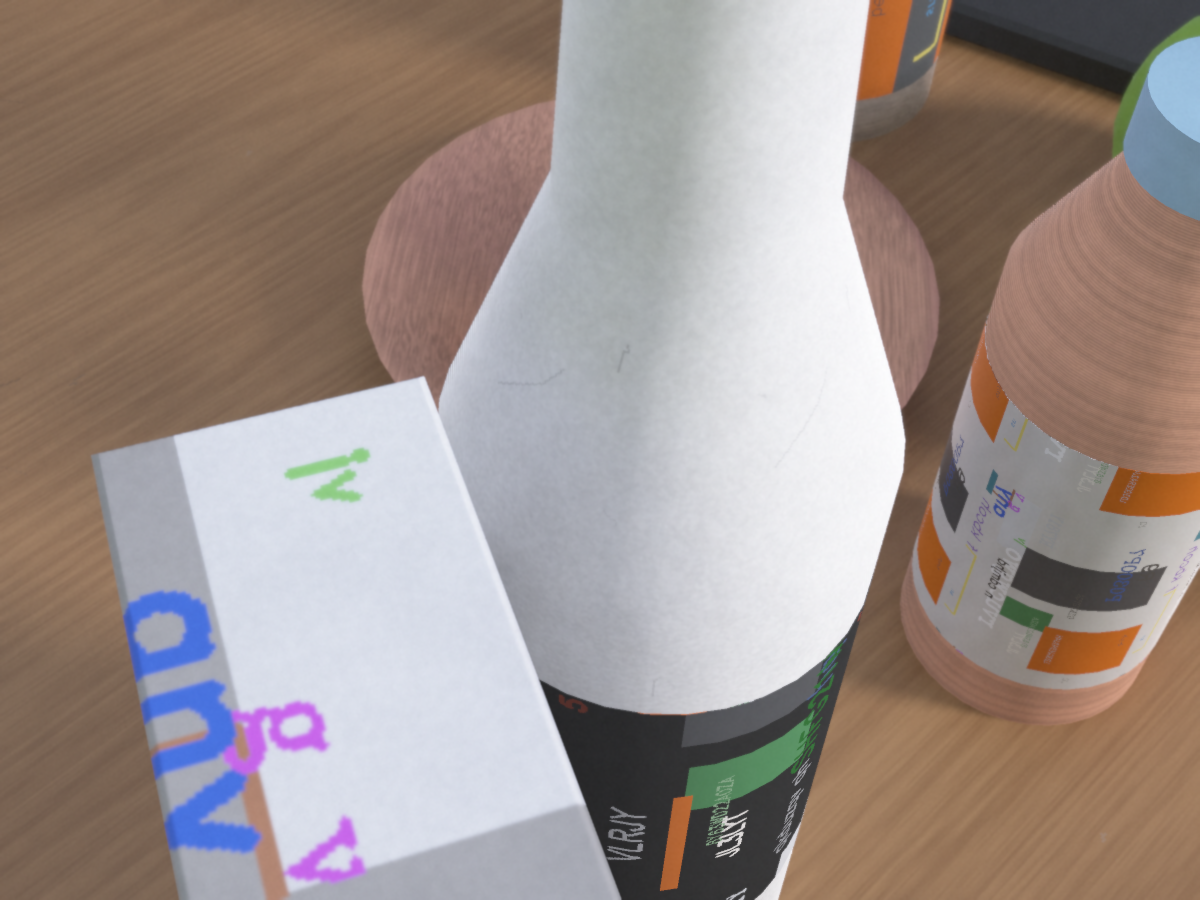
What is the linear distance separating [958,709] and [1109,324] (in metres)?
0.111

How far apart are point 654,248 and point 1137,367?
0.125 meters

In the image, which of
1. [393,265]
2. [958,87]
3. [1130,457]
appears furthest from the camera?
[958,87]

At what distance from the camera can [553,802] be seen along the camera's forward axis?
0.139 m

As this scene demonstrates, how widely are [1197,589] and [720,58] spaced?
10.15 inches

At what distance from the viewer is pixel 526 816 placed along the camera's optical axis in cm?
13.8

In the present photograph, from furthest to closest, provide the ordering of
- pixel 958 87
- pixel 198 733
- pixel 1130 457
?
pixel 958 87
pixel 1130 457
pixel 198 733

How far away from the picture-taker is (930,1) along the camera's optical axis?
42.5 cm

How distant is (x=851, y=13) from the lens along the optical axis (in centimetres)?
14.8

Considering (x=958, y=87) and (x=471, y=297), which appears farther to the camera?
(x=958, y=87)

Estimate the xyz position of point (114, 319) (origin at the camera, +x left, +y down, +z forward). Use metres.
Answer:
(0.121, -0.033, 0.401)

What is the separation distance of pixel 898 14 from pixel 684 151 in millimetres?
291

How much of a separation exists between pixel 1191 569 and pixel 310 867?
0.217 meters

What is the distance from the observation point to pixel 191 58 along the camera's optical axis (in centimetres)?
46.7

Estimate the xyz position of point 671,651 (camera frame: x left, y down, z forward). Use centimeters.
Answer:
(-0.9, 2.4, 19.4)

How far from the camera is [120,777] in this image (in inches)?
12.72

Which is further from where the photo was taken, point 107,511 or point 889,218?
point 889,218

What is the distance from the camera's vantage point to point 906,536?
0.367m

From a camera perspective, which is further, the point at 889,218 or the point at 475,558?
the point at 889,218

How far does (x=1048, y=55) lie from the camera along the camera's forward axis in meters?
0.471

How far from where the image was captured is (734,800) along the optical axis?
229 mm

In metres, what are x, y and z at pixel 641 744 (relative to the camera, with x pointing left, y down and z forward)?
(-0.005, 0.039, 0.212)

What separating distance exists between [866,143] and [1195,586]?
0.525 ft
